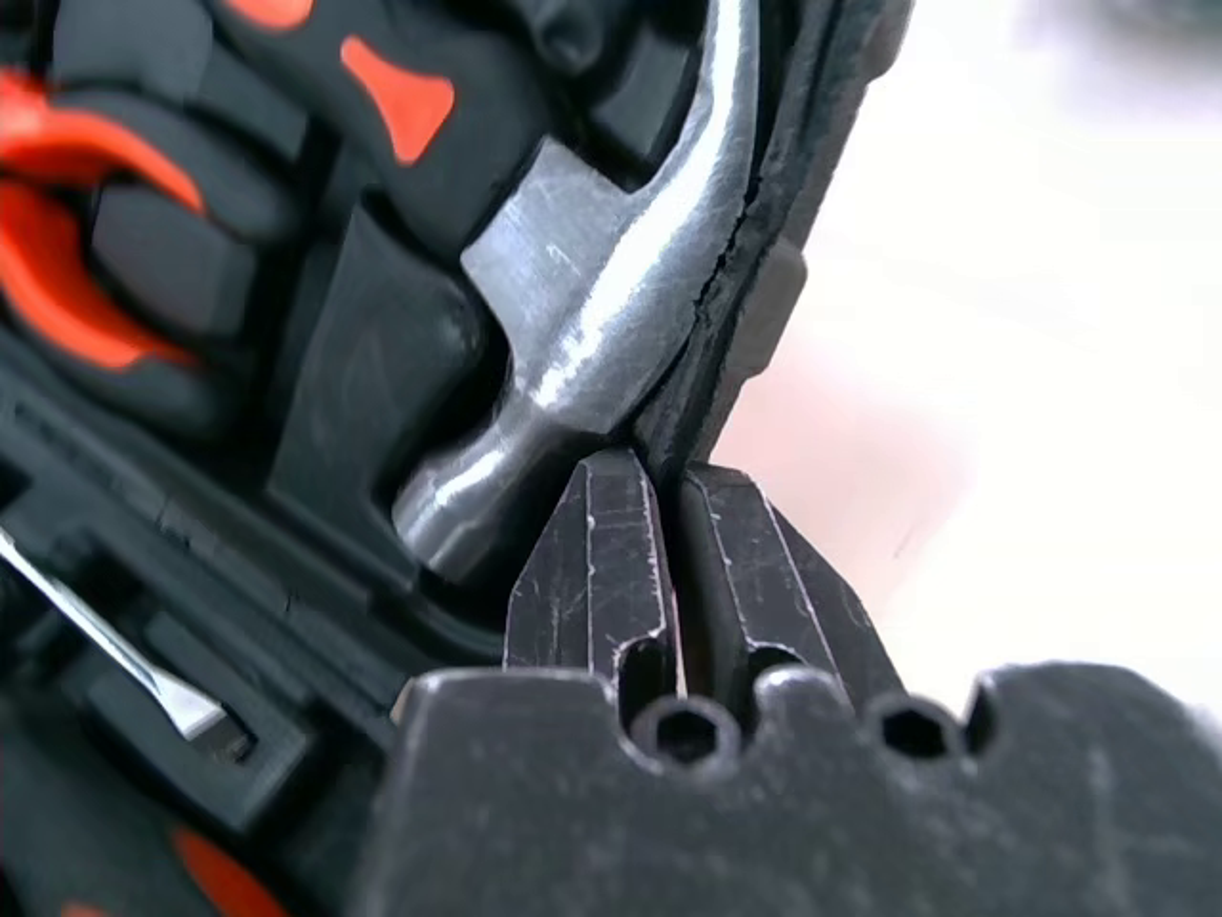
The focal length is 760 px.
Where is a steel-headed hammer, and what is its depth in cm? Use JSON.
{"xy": [594, 325], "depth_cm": 8.4}
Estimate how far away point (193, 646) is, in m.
0.129
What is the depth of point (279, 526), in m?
0.125
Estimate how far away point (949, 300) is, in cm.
23.6
